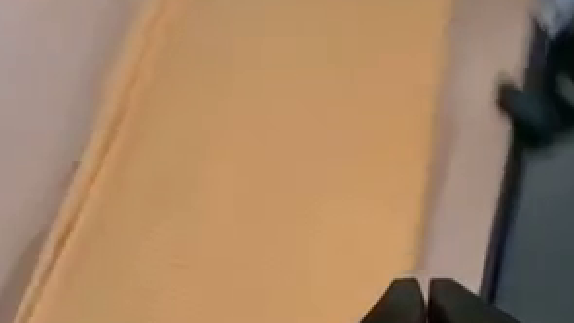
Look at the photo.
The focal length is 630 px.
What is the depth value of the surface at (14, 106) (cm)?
27.9 cm.

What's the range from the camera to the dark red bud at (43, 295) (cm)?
This photo doesn't show any dark red bud.

